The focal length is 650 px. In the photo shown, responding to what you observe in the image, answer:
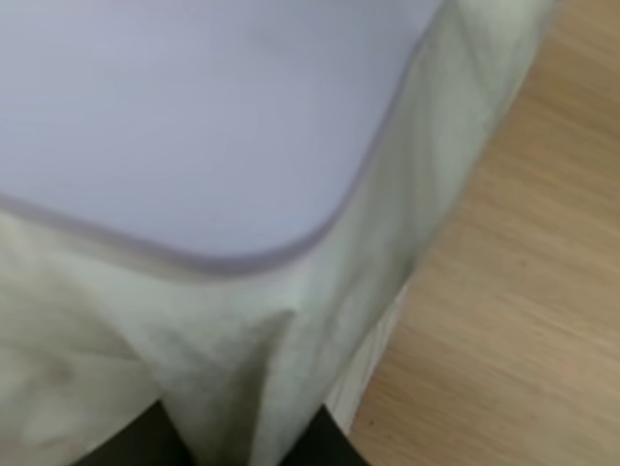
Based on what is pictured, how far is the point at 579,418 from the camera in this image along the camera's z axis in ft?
0.518

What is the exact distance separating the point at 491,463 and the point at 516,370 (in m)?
0.025

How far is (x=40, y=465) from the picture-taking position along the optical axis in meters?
0.132

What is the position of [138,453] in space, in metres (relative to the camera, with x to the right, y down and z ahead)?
(-0.023, 0.030, 0.085)

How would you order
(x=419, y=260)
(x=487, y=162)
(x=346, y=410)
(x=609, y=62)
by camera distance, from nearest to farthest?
(x=346, y=410), (x=419, y=260), (x=487, y=162), (x=609, y=62)

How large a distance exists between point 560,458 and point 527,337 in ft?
0.102

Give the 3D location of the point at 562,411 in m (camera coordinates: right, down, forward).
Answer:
(0.063, 0.045, 0.158)

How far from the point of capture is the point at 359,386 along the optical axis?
14.9 centimetres

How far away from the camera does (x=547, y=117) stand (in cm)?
20.5

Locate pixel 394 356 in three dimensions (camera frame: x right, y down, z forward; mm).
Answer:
(21, 30, 156)

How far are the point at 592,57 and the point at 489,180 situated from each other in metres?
0.073

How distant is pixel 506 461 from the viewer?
14.9 centimetres

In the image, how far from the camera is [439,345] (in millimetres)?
160

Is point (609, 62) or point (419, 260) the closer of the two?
point (419, 260)

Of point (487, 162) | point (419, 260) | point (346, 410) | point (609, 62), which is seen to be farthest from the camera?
point (609, 62)

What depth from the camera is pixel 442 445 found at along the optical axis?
0.147 m

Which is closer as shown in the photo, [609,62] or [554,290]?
[554,290]

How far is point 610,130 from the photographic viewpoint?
0.208 metres

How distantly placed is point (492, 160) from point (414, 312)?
0.058m

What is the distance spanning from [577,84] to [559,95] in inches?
0.40

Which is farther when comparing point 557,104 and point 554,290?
point 557,104

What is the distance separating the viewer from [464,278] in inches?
6.70

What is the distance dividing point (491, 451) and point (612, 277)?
0.066 metres
